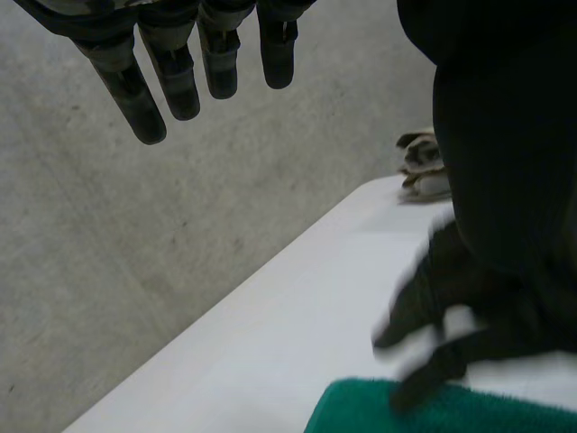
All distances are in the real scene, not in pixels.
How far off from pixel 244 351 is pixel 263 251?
0.310 meters

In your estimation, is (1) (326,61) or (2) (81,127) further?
(1) (326,61)

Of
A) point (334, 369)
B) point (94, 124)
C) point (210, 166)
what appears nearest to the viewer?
point (334, 369)

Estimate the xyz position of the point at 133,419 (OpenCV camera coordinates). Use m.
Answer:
(-0.209, 0.269, 0.473)

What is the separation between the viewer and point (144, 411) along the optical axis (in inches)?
18.76

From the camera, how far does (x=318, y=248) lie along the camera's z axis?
0.712 meters

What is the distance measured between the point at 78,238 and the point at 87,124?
18.9cm

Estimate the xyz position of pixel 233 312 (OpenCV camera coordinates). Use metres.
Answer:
(-0.100, 0.166, 0.630)

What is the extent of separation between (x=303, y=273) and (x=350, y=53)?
2.289ft

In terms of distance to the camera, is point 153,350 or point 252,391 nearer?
point 252,391

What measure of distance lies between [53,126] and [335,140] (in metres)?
0.636

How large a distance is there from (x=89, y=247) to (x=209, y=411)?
336 millimetres

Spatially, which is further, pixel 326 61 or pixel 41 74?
pixel 326 61

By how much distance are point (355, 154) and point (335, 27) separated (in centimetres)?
35.5

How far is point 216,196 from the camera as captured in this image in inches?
28.39

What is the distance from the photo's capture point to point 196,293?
26.85 inches

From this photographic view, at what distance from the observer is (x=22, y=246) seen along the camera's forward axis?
519mm

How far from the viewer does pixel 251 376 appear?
43.5 cm

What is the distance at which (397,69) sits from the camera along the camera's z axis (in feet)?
3.770

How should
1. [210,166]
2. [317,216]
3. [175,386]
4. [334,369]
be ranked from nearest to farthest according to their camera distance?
1. [334,369]
2. [175,386]
3. [210,166]
4. [317,216]

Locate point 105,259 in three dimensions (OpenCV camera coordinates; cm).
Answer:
(-30.6, 6.7, 58.7)

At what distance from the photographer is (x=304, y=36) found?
900 mm

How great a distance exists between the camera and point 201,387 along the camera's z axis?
46.4cm
